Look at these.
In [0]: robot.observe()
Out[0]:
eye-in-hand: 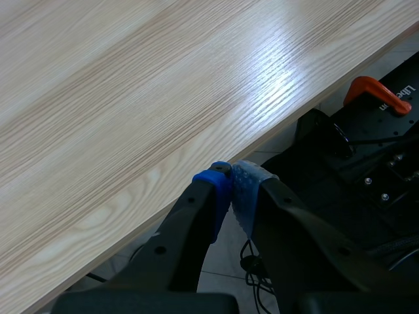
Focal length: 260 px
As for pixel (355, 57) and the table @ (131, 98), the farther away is the table @ (131, 98).
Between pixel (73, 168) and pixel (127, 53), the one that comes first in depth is pixel (73, 168).
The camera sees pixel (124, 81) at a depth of 10.5 inches.
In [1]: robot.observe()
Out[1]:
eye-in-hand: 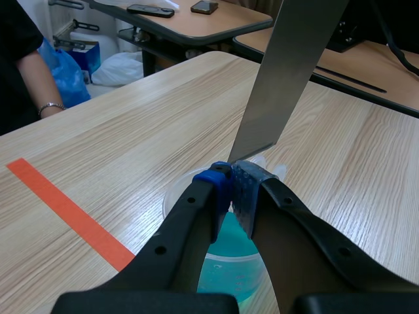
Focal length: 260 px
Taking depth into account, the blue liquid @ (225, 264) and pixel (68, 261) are 6.5 inches apart.
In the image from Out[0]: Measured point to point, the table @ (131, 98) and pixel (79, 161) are 3.1 inches apart.
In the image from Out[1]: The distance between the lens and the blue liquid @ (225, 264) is 6.2 inches.
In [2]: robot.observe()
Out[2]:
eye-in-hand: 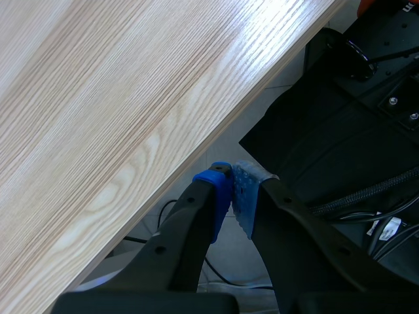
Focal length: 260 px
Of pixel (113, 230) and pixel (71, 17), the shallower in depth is pixel (113, 230).
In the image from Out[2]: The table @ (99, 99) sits 8.7 inches from the camera.
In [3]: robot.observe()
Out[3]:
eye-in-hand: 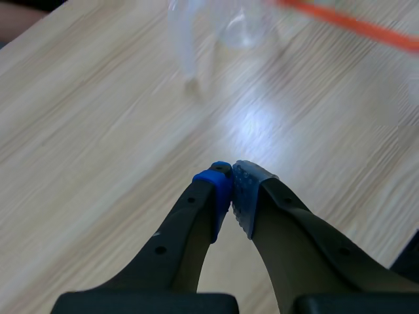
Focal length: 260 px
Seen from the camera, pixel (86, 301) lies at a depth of 1.7 inches.
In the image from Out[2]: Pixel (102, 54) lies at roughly 8.9 inches from the camera.
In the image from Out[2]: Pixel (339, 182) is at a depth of 13.7 inches.
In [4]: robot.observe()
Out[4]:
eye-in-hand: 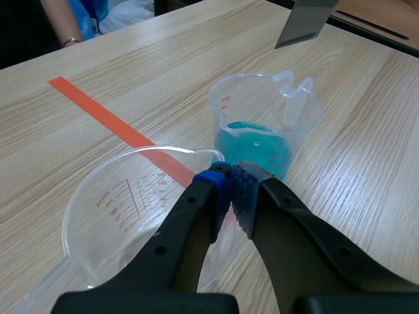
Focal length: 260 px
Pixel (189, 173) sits 7.3 inches from the camera.
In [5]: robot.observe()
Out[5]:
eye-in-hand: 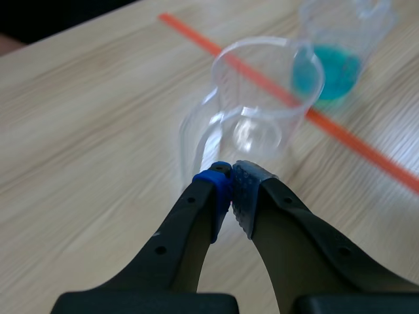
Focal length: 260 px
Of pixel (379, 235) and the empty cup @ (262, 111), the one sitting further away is the empty cup @ (262, 111).
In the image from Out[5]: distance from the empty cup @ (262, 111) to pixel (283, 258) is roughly 9.6 inches
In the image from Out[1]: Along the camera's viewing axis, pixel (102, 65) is 74.5 inches out.
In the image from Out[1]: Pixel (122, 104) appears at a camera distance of 17.6 inches.
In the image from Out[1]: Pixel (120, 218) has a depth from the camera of 10.9 inches.
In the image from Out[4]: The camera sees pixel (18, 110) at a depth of 11.9 inches.
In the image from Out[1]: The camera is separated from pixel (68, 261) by 9.3 inches.
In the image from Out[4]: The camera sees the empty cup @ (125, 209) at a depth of 7.5 inches.
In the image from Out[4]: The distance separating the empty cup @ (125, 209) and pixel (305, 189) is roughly 7.2 inches.
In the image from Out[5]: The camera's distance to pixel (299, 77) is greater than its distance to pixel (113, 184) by 2.1 inches.
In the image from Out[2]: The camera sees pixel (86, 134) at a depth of 8.7 inches.
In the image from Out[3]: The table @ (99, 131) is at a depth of 11.8 inches.
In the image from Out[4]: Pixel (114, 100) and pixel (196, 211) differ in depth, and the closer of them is pixel (196, 211).
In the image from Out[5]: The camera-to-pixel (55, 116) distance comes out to 12.1 inches.
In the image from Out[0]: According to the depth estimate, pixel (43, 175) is 9.8 inches from the camera.
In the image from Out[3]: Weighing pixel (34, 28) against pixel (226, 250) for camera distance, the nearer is pixel (226, 250).
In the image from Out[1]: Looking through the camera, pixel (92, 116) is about 16.2 inches away.
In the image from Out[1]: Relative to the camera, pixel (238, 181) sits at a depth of 4.3 inches.
